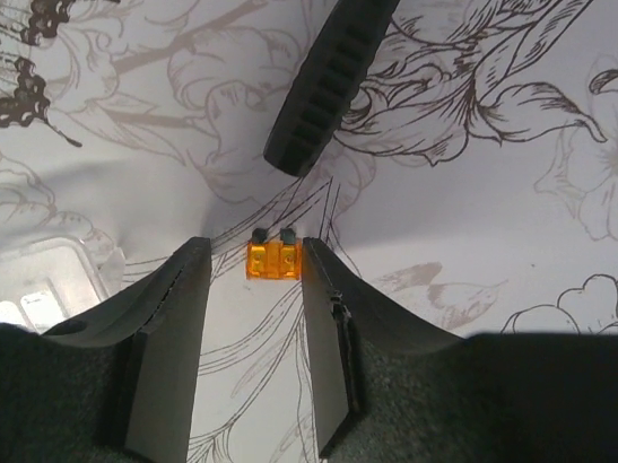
| distance camera to the small orange fuse | 14.9 centimeters |
| left or right the small orange fuse | right |
